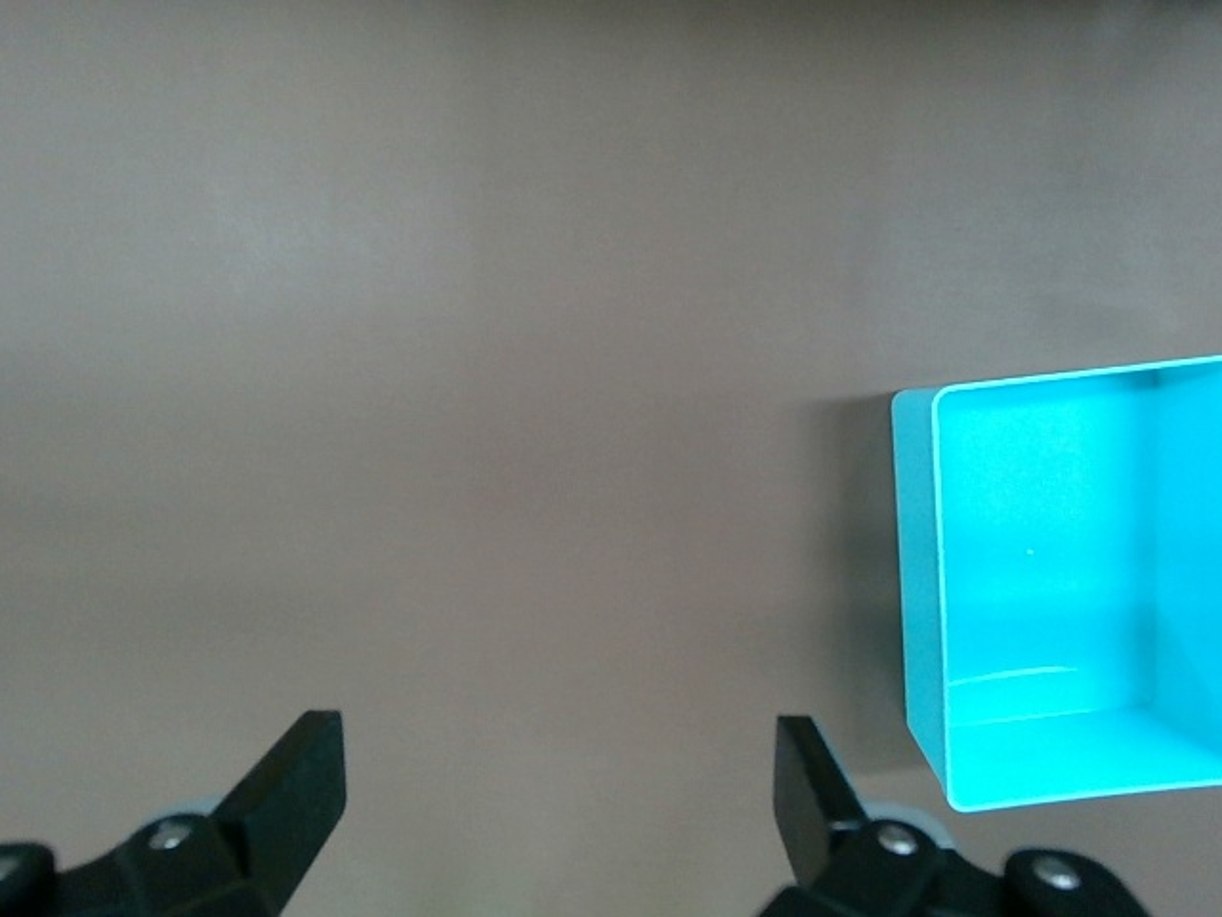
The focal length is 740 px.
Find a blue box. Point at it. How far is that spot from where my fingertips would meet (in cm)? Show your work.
Where the fingertips would meet: at (567, 730), depth ≈ 16.4 cm
Blue box: at (1058, 497), depth ≈ 61.8 cm
Ahead = object depth − fingertip depth = 61.8 − 16.4 = 45.4 cm
Right of the fingertips ≈ 38.4 cm
Down from the fingertips ≈ -2.9 cm
Straight-line distance = √(ahead² + right² + down²) = √(45.4² + 38.4² + (-2.9)²) = 59.5 cm
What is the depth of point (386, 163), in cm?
57.2
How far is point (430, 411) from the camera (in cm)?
60.1
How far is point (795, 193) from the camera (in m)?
0.58
